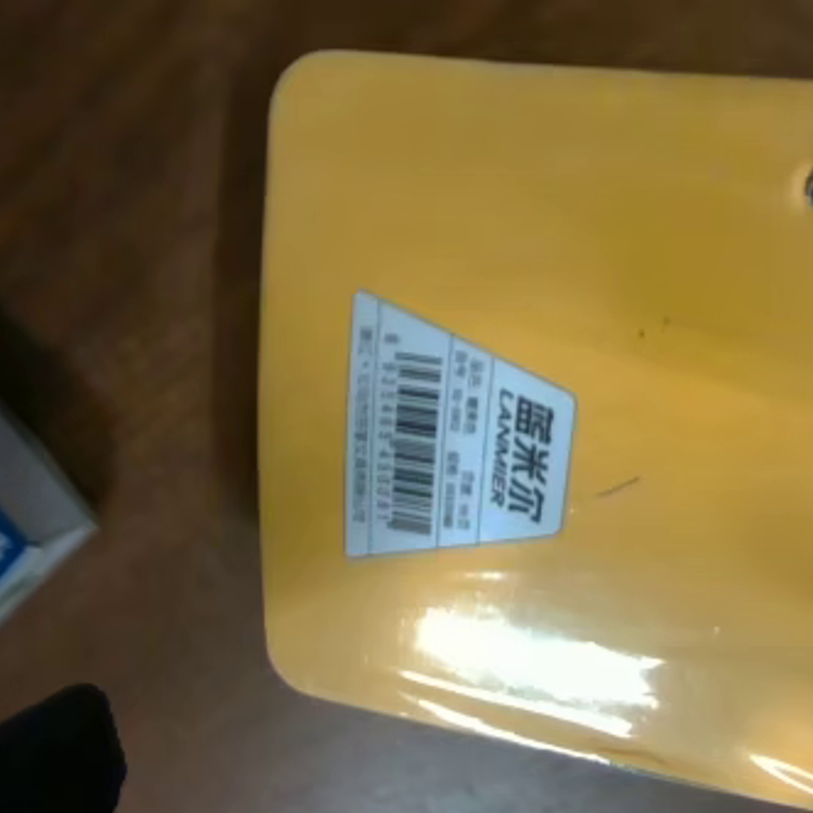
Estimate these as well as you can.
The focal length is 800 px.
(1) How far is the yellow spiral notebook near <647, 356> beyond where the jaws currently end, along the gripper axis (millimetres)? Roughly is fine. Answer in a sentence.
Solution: I'd say 6 mm.
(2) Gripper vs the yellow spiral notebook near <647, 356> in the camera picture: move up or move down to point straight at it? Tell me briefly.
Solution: In the picture, up.
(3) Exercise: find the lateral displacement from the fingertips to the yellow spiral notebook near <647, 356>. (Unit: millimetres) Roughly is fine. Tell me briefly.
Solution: About 14 mm right.
